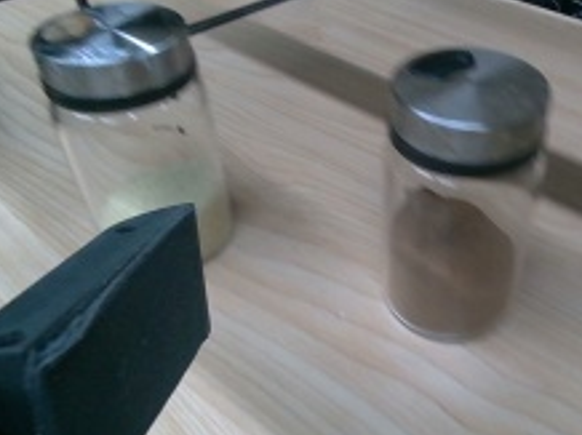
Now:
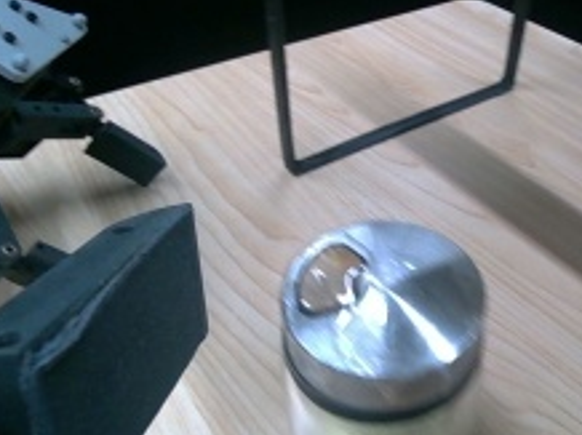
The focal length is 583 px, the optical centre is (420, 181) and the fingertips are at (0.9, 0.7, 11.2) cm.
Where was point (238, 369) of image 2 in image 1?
[54, 189]
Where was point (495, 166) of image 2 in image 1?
[287, 44]
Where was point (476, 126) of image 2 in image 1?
[274, 19]
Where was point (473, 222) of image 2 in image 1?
[265, 81]
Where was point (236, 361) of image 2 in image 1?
[51, 185]
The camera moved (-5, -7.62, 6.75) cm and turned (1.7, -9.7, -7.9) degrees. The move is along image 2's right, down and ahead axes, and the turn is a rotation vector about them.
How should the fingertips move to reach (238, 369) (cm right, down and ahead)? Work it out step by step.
In image 1: (54, 189)
Lens distortion: small
With the camera's turn undone = (54, 189) rotated by (-1.7, 9.7, 7.9) degrees = (180, 165)
Parallax in y = 165 − 369 = -204 px
Pixels from centre = 165 − 181 = -16 px
Depth = (focal length × move down − pixels from centre × move ahead) / parallax = (583 × (-7.62) − (-16) × 6.75) / (-204) = (-4442.46 − (-108)) / (-204) = -4334.46 / (-204) = 21.2 cm
Right of the camera = (x − centre x) × depth / focal length = (238 − 420) × 21.2 / 583 = -6.6 cm
Down from the camera = (y − centre y) × depth / focal length = (369 − 181) × 21.2 / 583 = 6.8 cm
Offset = (right, down, depth) − fingertips = (-6.6, 6.8, 21.2) − (0.9, 0.7, 11.2) = (-7.5, 6.1, 10.0) cm
Between the fingers? no
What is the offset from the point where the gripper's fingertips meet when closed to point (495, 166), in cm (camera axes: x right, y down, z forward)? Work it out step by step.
In image 1: (287, 44)
Lens distortion: small
With the camera's turn undone = (287, 44) rotated by (-1.7, 9.7, 7.9) degrees = (406, 55)
Parallax in y = 55 − 166 = -111 px
Pixels from centre = 55 − 181 = -126 px
Depth = (focal length × move down − pixels from centre × move ahead) / parallax = (583 × (-7.62) − (-126) × 6.75) / (-111) = (-4442.46 − (-850.5)) / (-111) = -3591.96 / (-111) = 32.4 cm
Right of the camera = (x − centre x) × depth / focal length = (495 − 420) × 32.4 / 583 = 4.2 cm
Down from the camera = (y − centre y) × depth / focal length = (166 − 181) × 32.4 / 583 = -0.8 cm
Offset = (right, down, depth) − fingertips = (4.2, -0.8, 32.4) − (0.9, 0.7, 11.2) = (3.3, -1.5, 21.2) cm
Between the fingers? no
